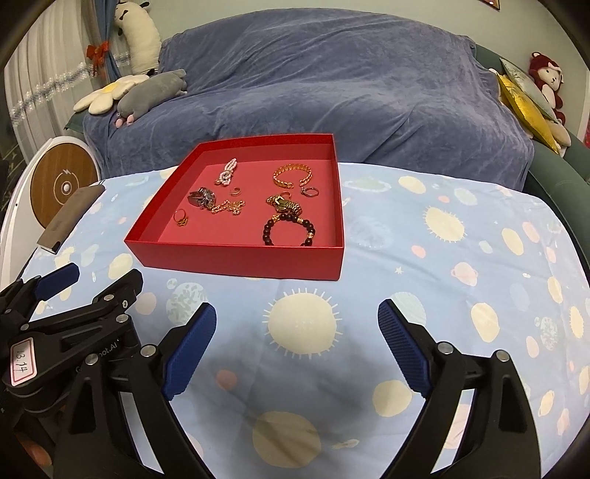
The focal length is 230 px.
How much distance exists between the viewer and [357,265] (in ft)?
0.748

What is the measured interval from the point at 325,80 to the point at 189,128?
622 millimetres

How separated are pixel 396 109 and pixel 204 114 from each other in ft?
2.329

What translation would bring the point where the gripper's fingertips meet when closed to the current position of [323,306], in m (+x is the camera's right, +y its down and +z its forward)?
(0.025, 0.025, 0.072)

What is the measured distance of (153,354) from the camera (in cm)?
6.1

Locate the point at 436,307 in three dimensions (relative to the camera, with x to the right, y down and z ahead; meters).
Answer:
(0.140, 0.068, 0.187)

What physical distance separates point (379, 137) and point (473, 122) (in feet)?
1.431

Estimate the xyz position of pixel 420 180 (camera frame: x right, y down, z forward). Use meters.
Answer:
(0.212, -0.099, 0.332)

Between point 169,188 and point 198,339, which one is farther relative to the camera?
point 169,188

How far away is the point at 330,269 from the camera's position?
0.662 ft

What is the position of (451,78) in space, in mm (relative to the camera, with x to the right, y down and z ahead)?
(802, -826, 732)

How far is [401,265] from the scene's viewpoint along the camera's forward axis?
0.224 m

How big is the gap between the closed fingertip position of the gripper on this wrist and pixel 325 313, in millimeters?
78

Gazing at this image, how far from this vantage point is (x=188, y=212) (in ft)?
1.003

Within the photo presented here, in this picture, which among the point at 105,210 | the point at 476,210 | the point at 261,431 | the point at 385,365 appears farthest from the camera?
the point at 105,210

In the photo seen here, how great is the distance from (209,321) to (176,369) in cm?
3.6

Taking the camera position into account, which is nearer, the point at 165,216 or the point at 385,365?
the point at 385,365

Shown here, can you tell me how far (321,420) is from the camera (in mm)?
132

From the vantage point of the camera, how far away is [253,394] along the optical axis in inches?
5.85

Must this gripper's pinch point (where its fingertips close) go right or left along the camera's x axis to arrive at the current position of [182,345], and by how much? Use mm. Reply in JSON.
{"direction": "left", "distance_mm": 43}

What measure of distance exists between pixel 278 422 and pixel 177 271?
7.46 inches

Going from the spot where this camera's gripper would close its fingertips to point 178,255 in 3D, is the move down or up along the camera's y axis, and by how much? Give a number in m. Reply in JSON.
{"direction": "up", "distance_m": 0.020}

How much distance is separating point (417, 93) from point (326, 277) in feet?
3.178

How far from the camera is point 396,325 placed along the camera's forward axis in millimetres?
87

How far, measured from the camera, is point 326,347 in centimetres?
17.5

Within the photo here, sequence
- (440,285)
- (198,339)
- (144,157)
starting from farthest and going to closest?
(144,157)
(440,285)
(198,339)

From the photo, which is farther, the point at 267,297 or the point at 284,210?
the point at 284,210
